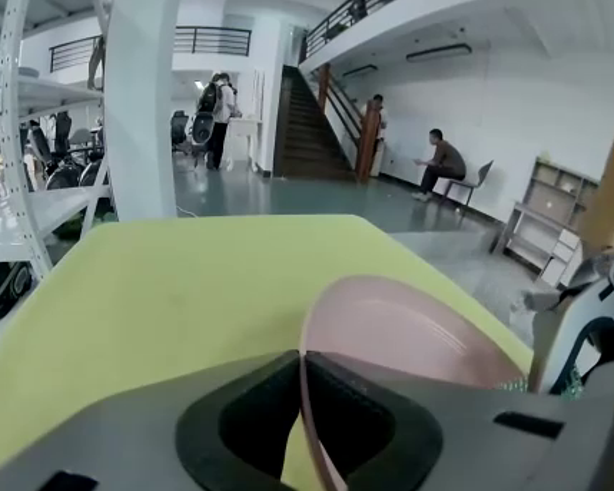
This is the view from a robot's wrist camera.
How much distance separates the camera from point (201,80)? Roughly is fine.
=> 4.36 m
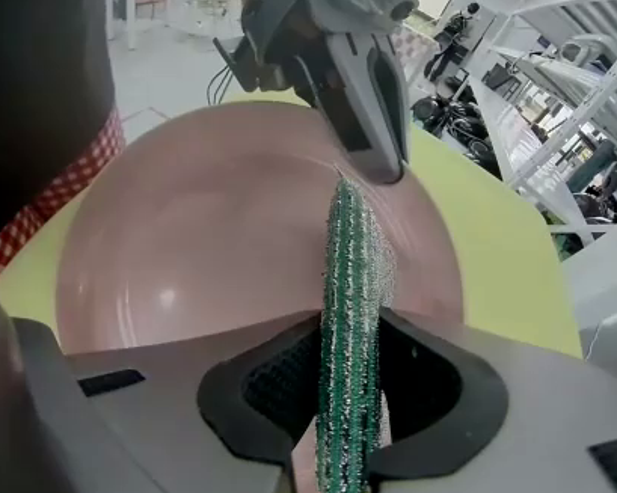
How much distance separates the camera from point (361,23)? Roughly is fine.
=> 0.09 m
